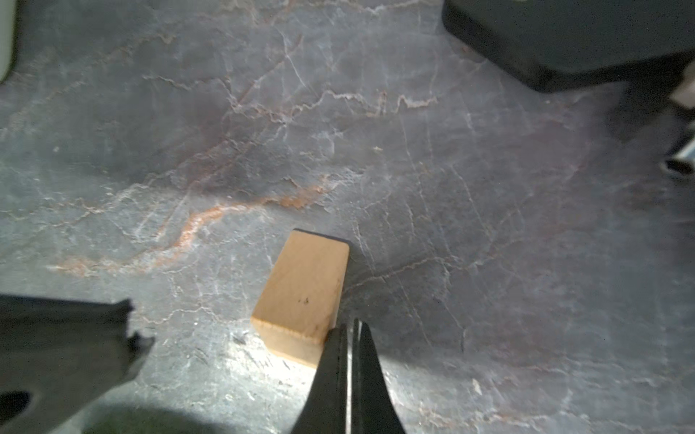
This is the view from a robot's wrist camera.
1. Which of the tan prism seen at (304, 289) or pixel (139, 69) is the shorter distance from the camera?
The tan prism seen at (304, 289)
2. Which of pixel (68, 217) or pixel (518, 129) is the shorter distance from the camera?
Pixel (518, 129)
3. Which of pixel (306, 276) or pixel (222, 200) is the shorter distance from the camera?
Pixel (306, 276)
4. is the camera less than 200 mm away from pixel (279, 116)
Yes
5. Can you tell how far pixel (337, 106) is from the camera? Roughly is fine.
116 mm
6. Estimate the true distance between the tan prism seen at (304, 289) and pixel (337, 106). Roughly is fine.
79 mm
